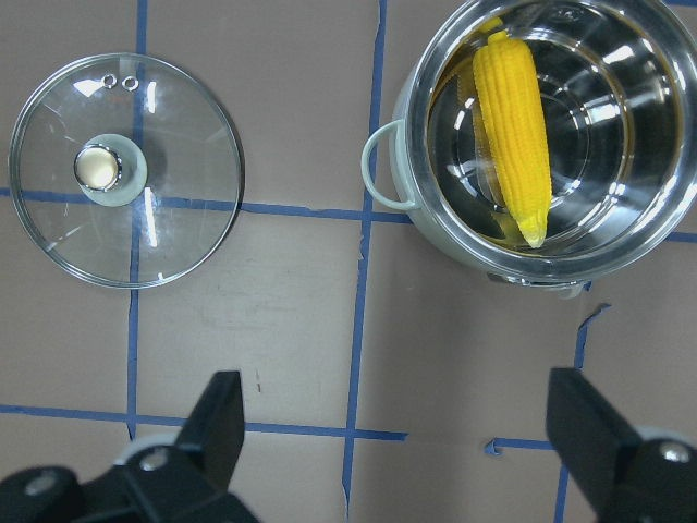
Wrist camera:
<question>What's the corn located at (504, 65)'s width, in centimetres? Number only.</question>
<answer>5</answer>
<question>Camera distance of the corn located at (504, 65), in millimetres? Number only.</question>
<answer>427</answer>
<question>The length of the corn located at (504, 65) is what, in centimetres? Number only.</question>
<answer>18</answer>
